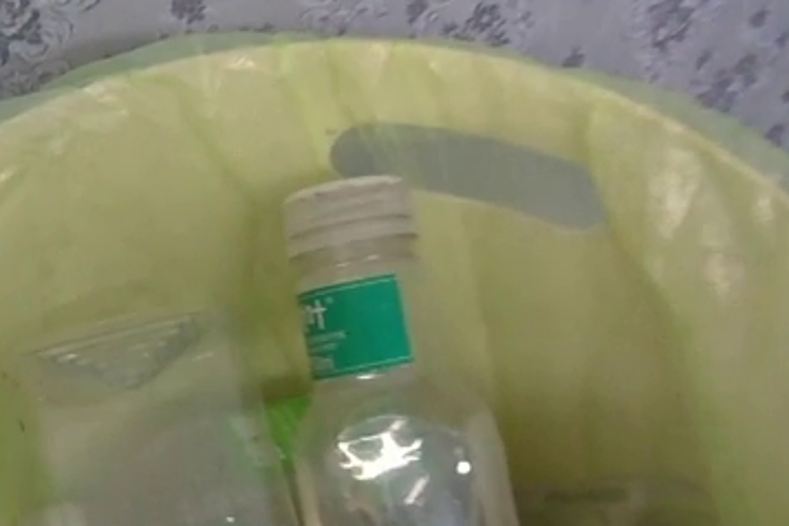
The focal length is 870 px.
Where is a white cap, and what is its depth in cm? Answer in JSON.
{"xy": [353, 210], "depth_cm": 25.6}
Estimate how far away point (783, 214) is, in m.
0.225
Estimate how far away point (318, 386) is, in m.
0.259
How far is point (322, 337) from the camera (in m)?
0.255
